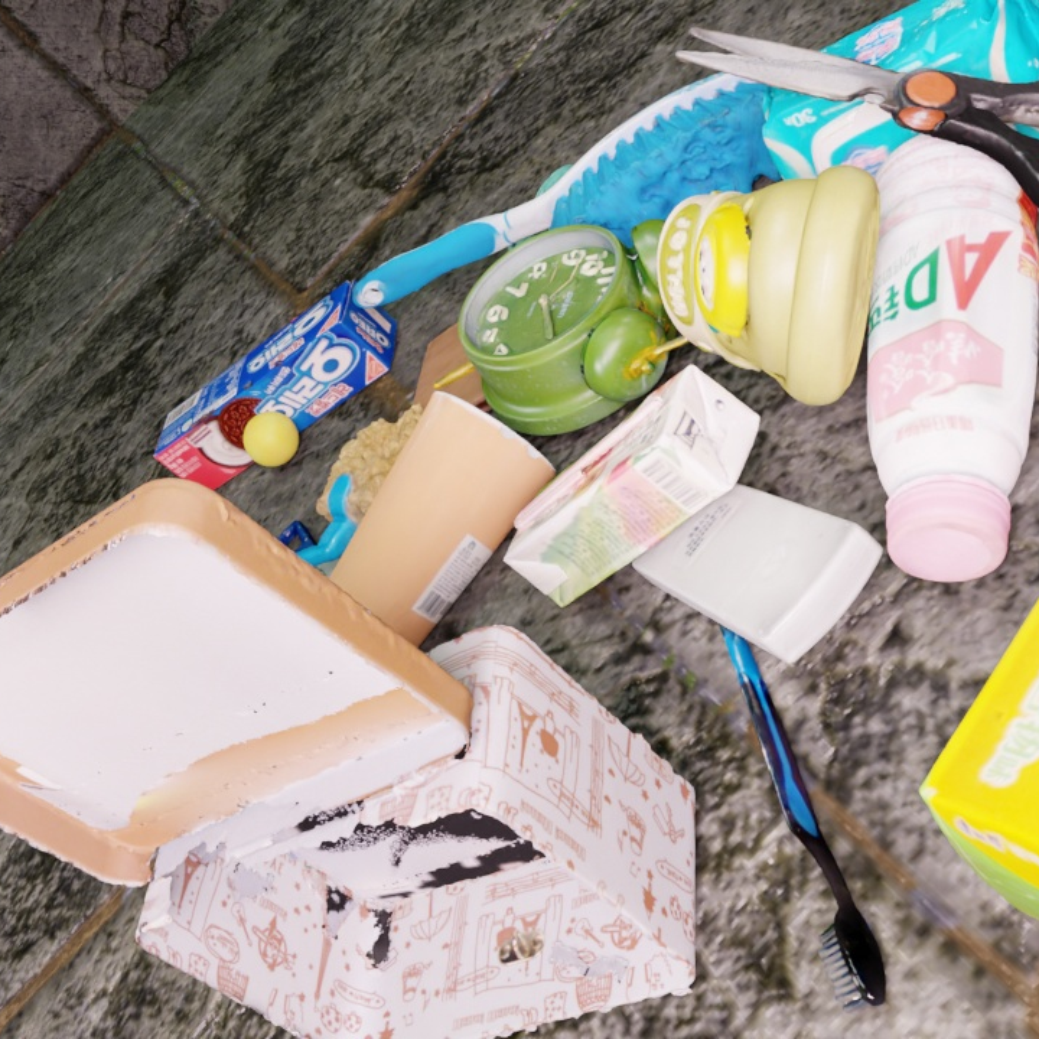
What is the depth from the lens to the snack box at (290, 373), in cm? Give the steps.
Edges: (171, 471), (385, 311)
True size parallel to the image plane ≈ 20.1 cm
Apparent size = √((385 - 171)² + (471 - 311)²) = 267 px
Focal length ≈ 1320 px
Distance from the camera = focal length · true size / apparent size = 1320 · 20.1 / 267 = 99.4 cm
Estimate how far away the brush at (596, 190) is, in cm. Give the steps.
Edges: (357, 285), (761, 131)
True size parallel to the image plane ≈ 26.4 cm
Apparent size = √((761 - 357)² + (285 - 131)²) = 432 px
Distance from the camera = focal length · true size / apparent size = 1320 · 26.4 / 432 = 80.7 cm
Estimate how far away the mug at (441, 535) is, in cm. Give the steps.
Edges: (504, 424), (362, 606)
True size parallel to the image plane ≈ 12.1 cm
Apparent size = √((504 - 362)² + (606 - 424)²) = 231 px
Distance from the camera = focal length · true size / apparent size = 1320 · 12.1 / 231 = 69.1 cm
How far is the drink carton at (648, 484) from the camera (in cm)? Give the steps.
Edges: (529, 582), (739, 398)
True size parallel to the image plane ≈ 12.4 cm
Apparent size = √((739 - 529)² + (582 - 398)²) = 279 px
Distance from the camera = focal length · true size / apparent size = 1320 · 12.4 / 279 = 58.7 cm
